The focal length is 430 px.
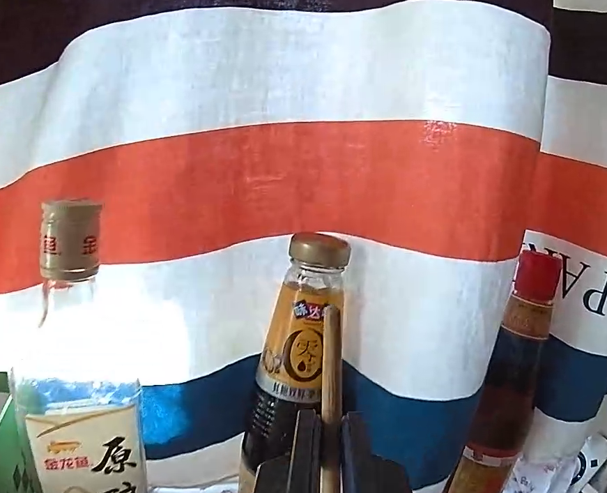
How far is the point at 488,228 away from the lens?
0.631 feet

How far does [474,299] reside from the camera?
0.200 metres

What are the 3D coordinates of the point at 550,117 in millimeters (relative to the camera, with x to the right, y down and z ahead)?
(191, -109, 288)

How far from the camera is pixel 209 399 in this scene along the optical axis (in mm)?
255

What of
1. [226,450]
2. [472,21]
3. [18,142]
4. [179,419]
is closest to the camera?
[472,21]

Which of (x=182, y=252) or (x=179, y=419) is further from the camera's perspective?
(x=179, y=419)

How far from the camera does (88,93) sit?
0.189 meters

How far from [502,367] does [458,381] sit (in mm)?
115

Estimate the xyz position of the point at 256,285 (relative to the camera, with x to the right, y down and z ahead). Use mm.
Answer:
(-27, 22, 244)

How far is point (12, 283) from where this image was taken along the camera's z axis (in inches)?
8.15

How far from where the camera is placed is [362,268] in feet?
0.774

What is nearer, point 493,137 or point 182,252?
point 493,137

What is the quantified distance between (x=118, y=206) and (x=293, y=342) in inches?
4.68

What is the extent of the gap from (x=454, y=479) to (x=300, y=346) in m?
0.214

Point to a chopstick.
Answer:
[329,475]

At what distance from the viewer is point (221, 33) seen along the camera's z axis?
197mm

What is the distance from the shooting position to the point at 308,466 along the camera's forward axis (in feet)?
0.291

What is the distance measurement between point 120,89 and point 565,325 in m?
0.342
